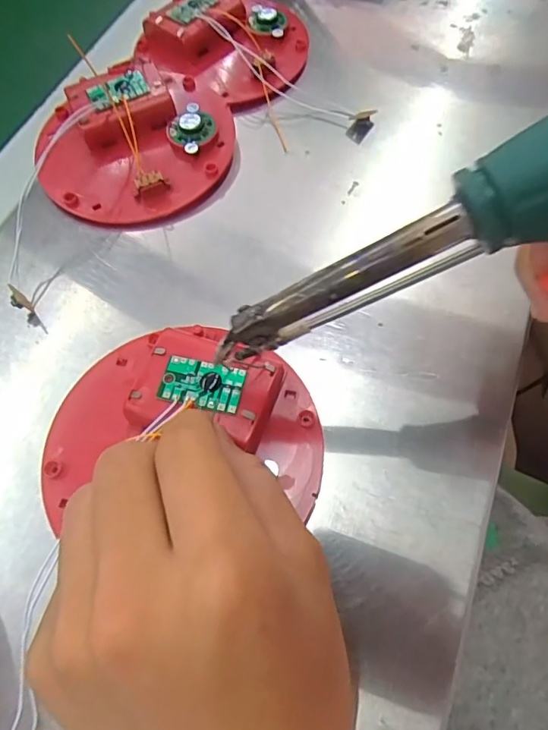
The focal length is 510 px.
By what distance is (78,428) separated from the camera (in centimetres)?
23.7

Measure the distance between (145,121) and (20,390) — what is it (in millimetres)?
180

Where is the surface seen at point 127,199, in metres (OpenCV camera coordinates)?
(-0.087, -0.098, 0.300)

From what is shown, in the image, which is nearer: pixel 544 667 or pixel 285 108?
pixel 544 667

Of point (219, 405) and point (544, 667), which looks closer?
point (219, 405)

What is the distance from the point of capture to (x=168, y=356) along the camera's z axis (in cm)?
23.3

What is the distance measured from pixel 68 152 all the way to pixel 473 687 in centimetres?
39.7

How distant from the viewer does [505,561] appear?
1.080 feet

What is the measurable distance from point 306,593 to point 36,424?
0.16 m

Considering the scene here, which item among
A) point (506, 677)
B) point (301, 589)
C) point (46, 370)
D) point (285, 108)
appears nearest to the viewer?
point (301, 589)

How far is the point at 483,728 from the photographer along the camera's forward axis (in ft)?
0.93

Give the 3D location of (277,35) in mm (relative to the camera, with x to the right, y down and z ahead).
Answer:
(2, -231, 356)

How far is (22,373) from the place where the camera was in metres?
0.26

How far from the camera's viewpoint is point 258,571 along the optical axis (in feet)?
0.41

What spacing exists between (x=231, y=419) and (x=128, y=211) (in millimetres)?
154

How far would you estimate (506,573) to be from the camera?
0.32 meters

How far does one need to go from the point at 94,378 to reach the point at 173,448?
11.4 cm

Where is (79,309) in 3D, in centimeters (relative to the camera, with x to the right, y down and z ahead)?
(-10.6, -3.0, 27.7)

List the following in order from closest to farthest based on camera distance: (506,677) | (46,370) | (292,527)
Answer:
(292,527) < (46,370) < (506,677)

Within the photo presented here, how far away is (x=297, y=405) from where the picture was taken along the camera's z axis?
0.24 m

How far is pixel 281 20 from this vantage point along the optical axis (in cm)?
35.9

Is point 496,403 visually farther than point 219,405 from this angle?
Yes

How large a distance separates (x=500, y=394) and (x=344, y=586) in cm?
20.4
